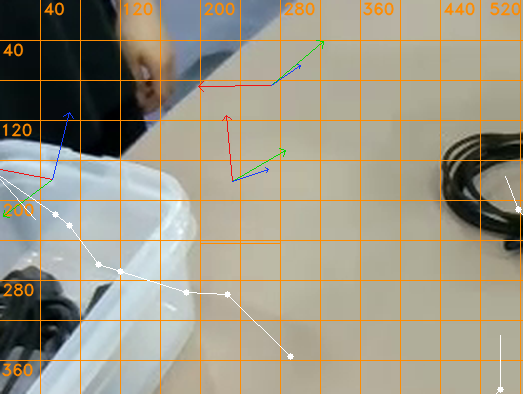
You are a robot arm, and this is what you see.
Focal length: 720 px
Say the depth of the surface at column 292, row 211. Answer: 595 mm
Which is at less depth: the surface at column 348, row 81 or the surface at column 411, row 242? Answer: the surface at column 411, row 242
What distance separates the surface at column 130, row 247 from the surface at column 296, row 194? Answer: 158 mm
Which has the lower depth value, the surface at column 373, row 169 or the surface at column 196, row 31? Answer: the surface at column 373, row 169
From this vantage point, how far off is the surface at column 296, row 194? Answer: 609 mm
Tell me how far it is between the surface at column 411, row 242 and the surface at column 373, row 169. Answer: 97 mm
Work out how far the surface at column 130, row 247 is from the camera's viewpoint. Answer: 517 mm
